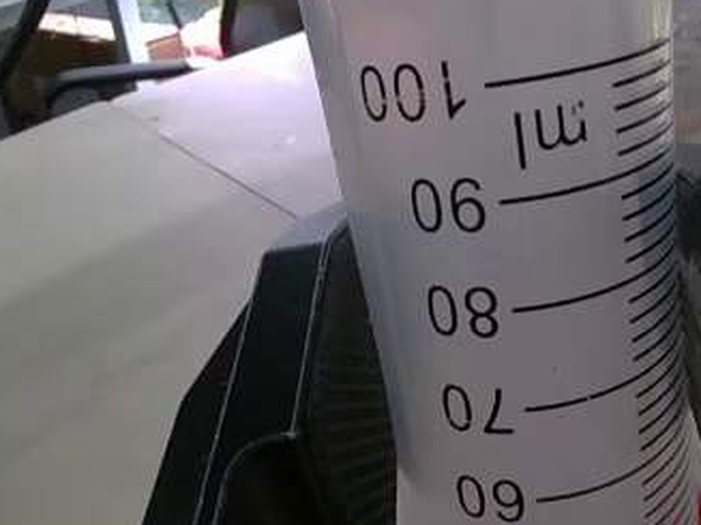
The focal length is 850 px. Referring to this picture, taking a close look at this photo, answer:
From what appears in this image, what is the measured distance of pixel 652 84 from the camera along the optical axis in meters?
0.071

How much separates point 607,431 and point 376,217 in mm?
31

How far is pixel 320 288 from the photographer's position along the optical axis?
0.253 feet

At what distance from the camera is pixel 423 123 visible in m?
0.071

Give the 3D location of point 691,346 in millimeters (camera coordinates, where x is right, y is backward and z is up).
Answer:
(34, -84, -8)

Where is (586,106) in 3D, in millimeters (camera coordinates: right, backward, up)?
(20, -69, 13)

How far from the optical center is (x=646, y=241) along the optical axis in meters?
0.076

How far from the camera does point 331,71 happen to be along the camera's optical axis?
0.076 meters

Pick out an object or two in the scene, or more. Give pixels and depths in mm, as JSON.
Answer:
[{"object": "barrel", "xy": [498, 202], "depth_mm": 72}]

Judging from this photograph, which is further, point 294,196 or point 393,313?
point 294,196

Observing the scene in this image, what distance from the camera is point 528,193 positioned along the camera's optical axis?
71 millimetres

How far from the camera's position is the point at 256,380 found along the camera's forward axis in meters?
0.069

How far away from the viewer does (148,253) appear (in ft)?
1.388

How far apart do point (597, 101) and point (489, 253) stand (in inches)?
0.63

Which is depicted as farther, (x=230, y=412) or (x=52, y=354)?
(x=52, y=354)

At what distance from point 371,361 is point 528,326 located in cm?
1.7
